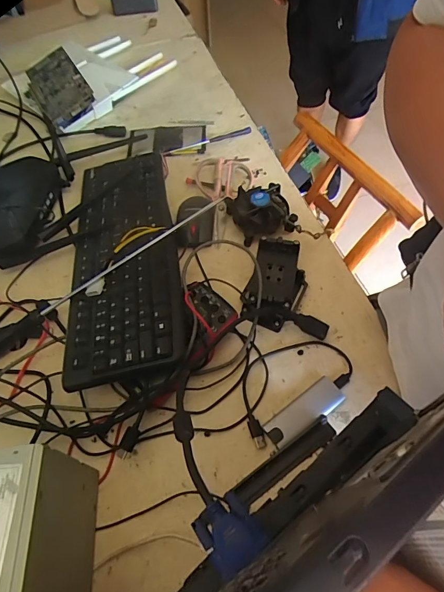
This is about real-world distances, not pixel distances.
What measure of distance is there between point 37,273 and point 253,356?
343mm

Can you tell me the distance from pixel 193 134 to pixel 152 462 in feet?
1.913

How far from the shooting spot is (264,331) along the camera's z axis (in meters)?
0.530

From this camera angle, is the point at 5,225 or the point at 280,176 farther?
the point at 280,176

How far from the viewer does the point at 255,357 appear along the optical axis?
510 millimetres

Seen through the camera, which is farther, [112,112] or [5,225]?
[112,112]

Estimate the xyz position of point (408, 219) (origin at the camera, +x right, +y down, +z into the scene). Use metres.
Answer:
(0.365, -0.150, 0.750)

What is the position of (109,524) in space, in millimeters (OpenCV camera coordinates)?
(-119, 242, 409)

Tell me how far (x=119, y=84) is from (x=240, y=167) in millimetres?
285

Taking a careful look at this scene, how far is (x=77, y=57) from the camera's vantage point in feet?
2.275

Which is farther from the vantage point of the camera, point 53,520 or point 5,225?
point 5,225

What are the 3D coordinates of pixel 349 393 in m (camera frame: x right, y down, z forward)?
(0.159, 0.121, 0.480)

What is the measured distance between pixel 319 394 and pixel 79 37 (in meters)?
0.777

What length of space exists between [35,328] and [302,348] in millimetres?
358

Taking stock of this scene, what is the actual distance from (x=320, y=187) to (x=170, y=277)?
22.57 inches

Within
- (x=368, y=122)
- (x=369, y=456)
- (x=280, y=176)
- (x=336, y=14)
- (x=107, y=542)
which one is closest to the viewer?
(x=369, y=456)

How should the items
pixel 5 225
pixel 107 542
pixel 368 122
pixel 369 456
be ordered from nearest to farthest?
pixel 369 456 → pixel 107 542 → pixel 5 225 → pixel 368 122

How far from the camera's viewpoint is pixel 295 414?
465 millimetres

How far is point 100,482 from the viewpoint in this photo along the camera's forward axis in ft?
1.395

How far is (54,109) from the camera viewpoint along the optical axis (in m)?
0.667

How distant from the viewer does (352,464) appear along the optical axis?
10.57 inches

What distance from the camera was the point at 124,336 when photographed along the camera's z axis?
0.455 metres

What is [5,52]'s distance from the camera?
747mm
